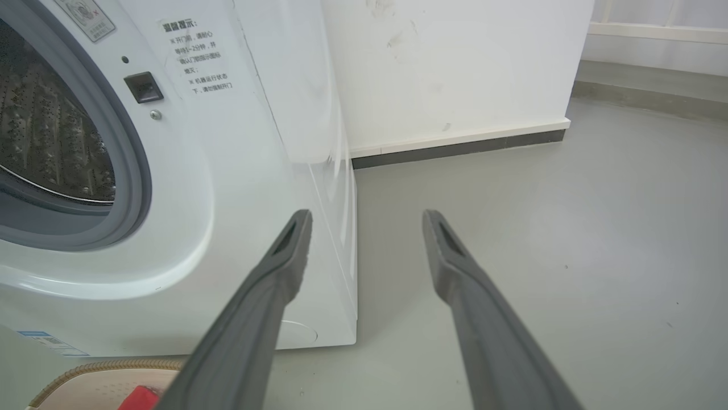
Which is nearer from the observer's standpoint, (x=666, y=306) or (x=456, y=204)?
(x=666, y=306)

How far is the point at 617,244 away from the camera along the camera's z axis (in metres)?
0.589

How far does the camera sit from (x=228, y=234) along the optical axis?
0.996 ft

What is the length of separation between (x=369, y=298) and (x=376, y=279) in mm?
49

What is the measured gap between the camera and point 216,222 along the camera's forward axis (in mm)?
292

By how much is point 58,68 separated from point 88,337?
19.62 inches

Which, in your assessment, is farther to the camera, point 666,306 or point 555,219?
point 555,219

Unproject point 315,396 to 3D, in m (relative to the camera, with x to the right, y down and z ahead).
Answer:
(-0.078, 0.325, 0.463)

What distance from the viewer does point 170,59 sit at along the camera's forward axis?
19.2 centimetres

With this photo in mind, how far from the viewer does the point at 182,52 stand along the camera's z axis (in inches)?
7.46

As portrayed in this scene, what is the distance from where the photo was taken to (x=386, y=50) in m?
0.744

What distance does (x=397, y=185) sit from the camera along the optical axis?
0.872 m

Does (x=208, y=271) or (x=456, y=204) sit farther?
(x=456, y=204)

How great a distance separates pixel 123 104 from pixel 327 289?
29.5cm

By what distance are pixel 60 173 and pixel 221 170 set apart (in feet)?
1.709

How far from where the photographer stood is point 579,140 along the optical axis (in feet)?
2.925

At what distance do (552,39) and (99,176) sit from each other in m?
1.114

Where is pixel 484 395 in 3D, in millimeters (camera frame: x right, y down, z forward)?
(27, 42, 60)

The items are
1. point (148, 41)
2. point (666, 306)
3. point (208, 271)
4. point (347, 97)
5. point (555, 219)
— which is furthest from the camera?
point (347, 97)

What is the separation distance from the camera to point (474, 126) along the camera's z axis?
0.871m

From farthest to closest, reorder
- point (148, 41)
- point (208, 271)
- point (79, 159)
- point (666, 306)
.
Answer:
1. point (79, 159)
2. point (666, 306)
3. point (208, 271)
4. point (148, 41)

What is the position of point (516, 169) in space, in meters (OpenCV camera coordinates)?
(0.463, -0.097, 0.836)

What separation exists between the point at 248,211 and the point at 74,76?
0.174 metres
